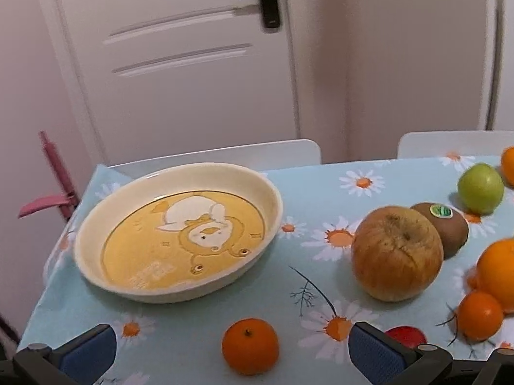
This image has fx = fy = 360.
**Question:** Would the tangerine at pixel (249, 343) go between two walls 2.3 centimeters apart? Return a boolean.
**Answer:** false

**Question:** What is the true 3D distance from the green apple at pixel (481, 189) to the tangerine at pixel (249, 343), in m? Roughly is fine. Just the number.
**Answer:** 0.28

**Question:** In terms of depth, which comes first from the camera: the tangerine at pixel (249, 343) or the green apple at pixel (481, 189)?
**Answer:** tangerine

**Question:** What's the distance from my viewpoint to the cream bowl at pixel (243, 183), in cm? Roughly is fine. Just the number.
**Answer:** 38

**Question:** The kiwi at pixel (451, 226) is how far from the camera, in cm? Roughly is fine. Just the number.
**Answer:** 27

